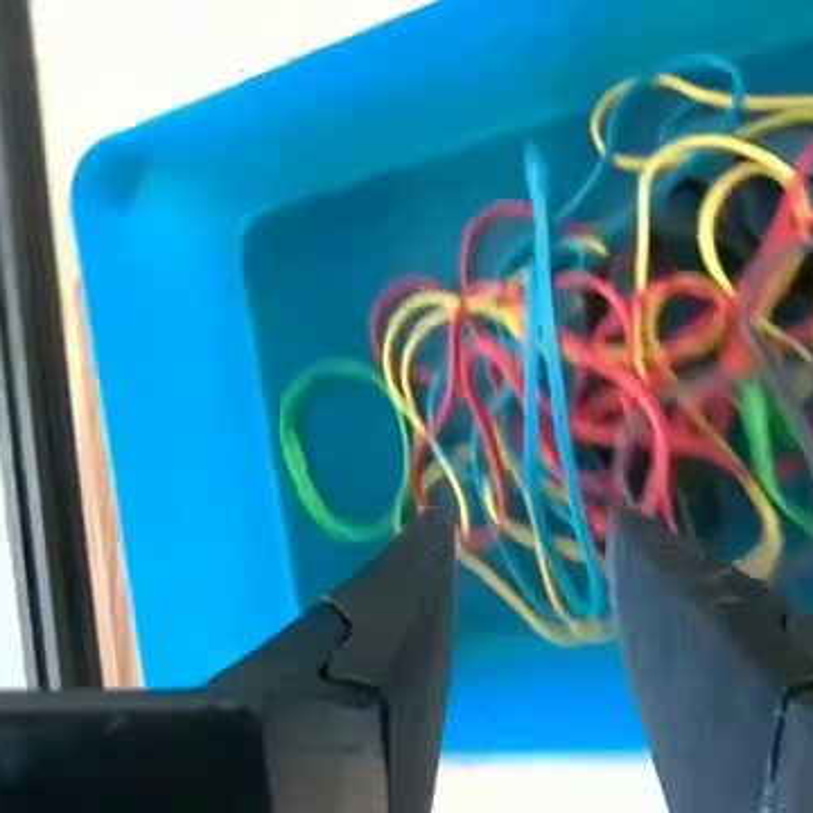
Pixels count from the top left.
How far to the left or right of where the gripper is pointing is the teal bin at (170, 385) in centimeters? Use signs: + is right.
-10.9
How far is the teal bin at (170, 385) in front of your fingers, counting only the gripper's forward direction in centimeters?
13.5
